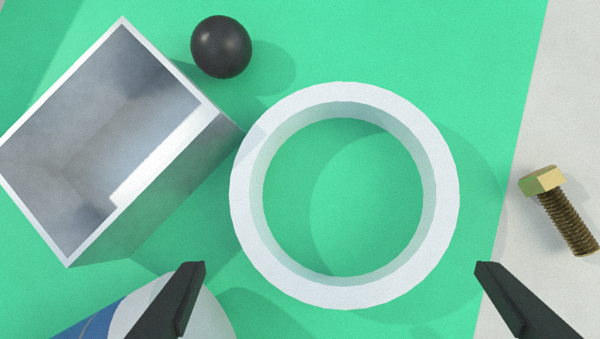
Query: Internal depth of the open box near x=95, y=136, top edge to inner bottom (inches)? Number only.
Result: 1.5
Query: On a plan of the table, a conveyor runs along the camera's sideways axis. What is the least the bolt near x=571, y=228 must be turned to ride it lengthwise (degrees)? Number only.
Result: 63
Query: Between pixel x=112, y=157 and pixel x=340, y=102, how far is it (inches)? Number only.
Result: 4.8
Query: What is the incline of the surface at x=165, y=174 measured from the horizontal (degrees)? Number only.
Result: 90
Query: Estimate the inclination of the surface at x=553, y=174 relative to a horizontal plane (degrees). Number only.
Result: 0
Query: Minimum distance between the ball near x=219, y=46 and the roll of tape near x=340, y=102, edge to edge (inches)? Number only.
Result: 1.1
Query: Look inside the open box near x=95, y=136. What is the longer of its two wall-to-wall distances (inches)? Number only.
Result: 3.2
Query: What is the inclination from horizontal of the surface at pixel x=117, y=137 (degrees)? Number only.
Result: 0
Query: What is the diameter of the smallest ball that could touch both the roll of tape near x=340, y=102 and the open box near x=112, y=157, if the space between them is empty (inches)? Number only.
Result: 0.3
